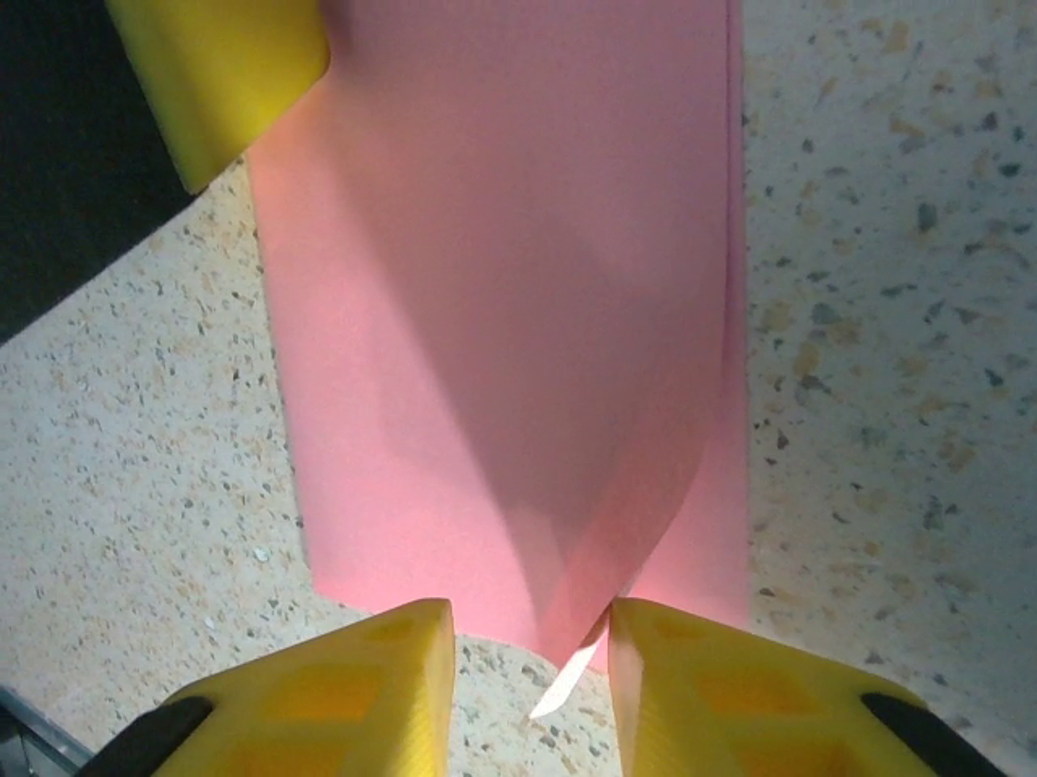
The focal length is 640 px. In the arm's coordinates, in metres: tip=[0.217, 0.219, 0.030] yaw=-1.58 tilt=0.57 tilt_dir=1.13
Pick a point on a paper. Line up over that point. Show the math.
Paper: pixel (503, 324)
Going straight down, the gripper lands at: (593, 565)
Gap right in the picture ~ -0.016 m
Gap up in the picture ~ 0.042 m
Picture right, in the arm's axes = (cos(yaw), sin(yaw)) = (cos(-1.58), sin(-1.58)) = (-0.009, -1.000)
Picture up, in the arm's axes = (-sin(yaw), cos(yaw)) = (1.000, -0.009)
Move = gap right * picture right + gap up * picture up = -0.016 * (-0.009, -1.000) + 0.042 * (1.000, -0.009) = (0.042, 0.016) m
Target = tip + move = (0.217, 0.219) + (0.042, 0.016) = (0.259, 0.235) m
Length of the move = sqrt(0.042**2 + 0.016**2) = 0.045 m
Already lined up (within 0.02 m)? 0.045 >= 0.02, so no
